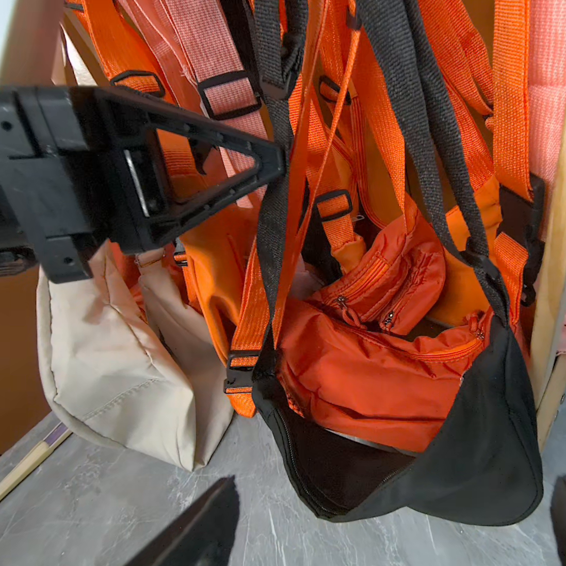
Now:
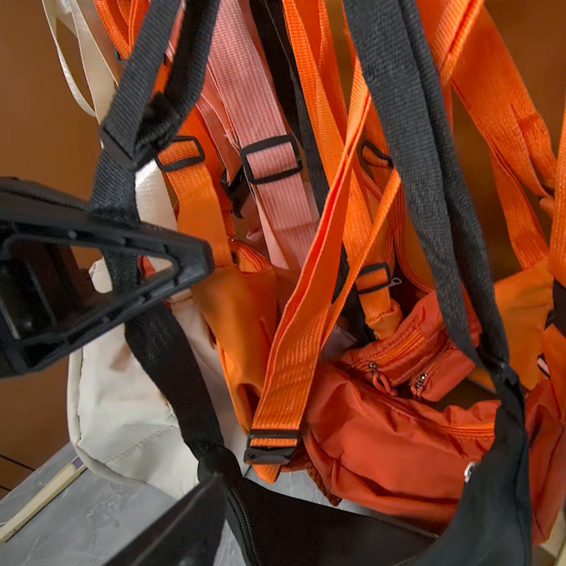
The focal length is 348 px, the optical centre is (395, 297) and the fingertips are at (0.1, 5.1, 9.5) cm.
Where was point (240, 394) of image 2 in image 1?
[216, 318]
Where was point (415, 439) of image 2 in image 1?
[387, 364]
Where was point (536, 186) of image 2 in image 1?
[479, 104]
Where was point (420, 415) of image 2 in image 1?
[390, 344]
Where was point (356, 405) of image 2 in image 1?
[329, 337]
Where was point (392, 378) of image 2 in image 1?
[361, 313]
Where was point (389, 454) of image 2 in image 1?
[363, 383]
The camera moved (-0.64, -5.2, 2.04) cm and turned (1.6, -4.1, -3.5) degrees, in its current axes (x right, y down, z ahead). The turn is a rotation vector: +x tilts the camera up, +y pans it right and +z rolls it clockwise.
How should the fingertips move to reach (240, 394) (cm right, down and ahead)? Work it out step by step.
Match in image 1: (216, 318)
Lens distortion: small
Corrected for the turn = (216, 318) rotated by (-1.6, 4.1, 3.5) degrees = (245, 317)
Disparity in y = 317 − 394 = -77 px
Pixels from centre = 317 − 297 = 20 px
Depth = (focal length × move down − pixels from centre × move ahead) ÷ disparity = (348 × (-5.2) − 20 × 2.04) ÷ (-77) = (-1809.6 − 40.8) ÷ (-77) = -1850.4 ÷ (-77) = 24.0 cm
Right of the camera ≈ -10.7 cm
Down from the camera ≈ 6.3 cm
From the fingertips = (right, down, depth) − fingertips = (-10.7, 6.3, 24.0) − (0.1, 5.1, 9.5) = (-10.8, 1.2, 14.5) cm
Between the fingers? no
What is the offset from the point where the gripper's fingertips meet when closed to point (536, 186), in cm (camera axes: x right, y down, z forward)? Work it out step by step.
Match in image 1: (479, 104)
Lens distortion: small, but non-square pixels can throw off triangulation
Depth ≈ 23.4 cm
Right of the camera ≈ 9.5 cm
Down from the camera ≈ -7.0 cm
From the fingertips = (right, down, depth) − fingertips = (9.5, -7.0, 23.4) − (0.1, 5.1, 9.5) = (9.4, -12.1, 13.9) cm
Between the fingers? no
